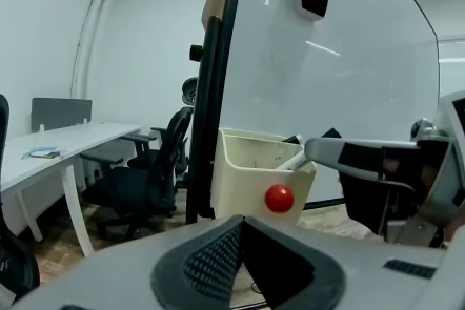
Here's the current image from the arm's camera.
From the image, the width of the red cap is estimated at 3cm.
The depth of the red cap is 16cm.
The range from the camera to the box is 16cm.
